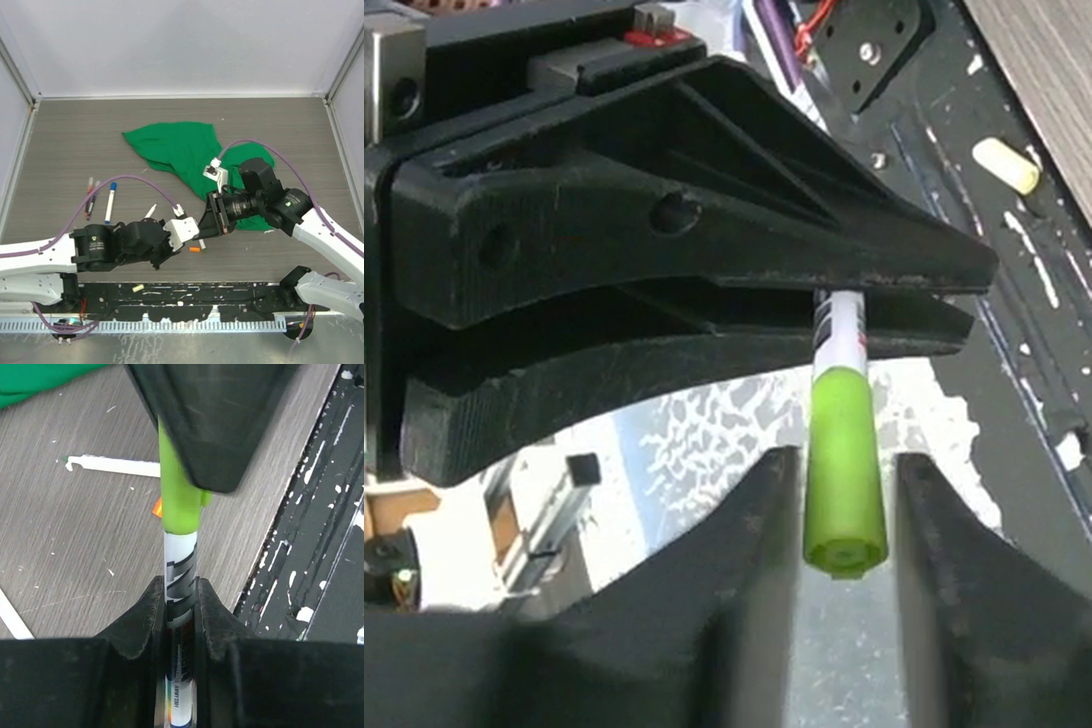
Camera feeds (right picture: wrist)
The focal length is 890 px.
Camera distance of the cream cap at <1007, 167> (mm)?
The depth is 376 mm.

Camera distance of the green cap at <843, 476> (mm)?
The depth is 131 mm.

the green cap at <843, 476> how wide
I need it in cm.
I'd put it at 1.0 cm.

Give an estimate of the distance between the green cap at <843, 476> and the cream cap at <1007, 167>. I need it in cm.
They're about 27.3 cm apart.

